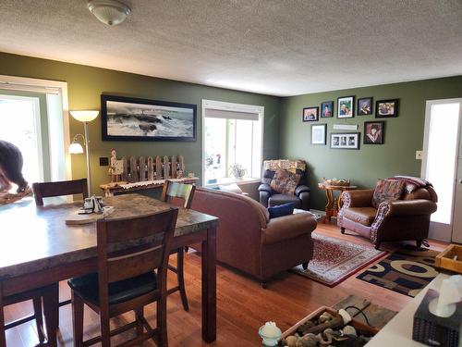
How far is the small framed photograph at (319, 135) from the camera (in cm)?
581.6
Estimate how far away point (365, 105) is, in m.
5.125
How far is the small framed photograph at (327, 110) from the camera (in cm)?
564.5
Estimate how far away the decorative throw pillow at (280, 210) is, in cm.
305.3
